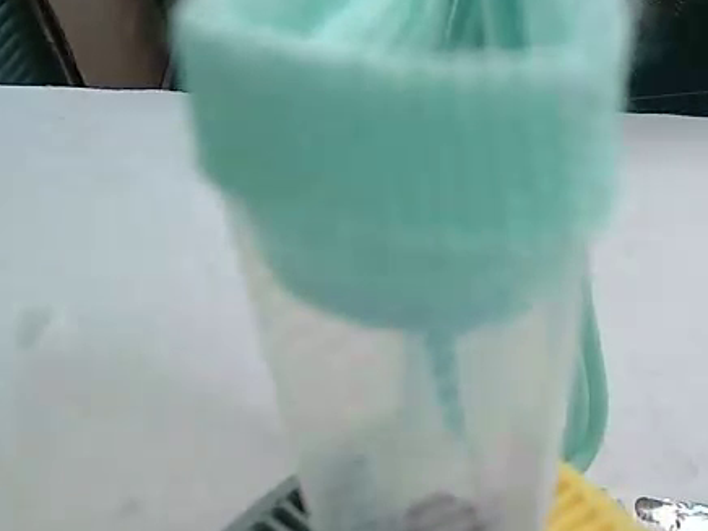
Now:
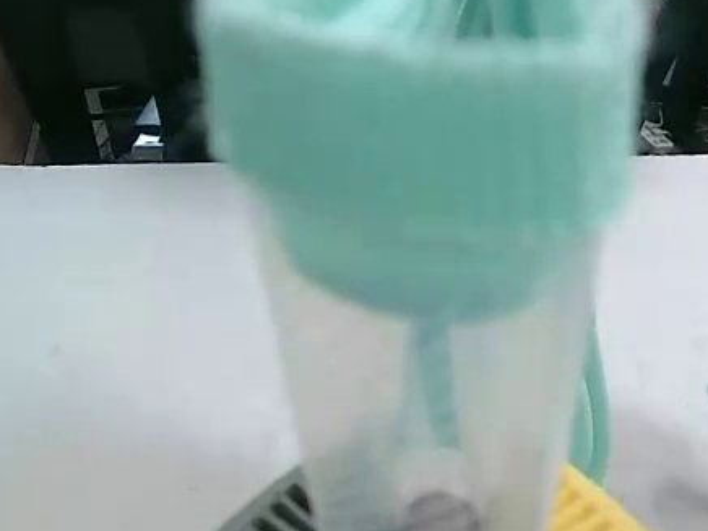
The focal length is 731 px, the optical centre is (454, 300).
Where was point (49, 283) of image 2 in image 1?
[200, 207]
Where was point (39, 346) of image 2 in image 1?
[192, 266]
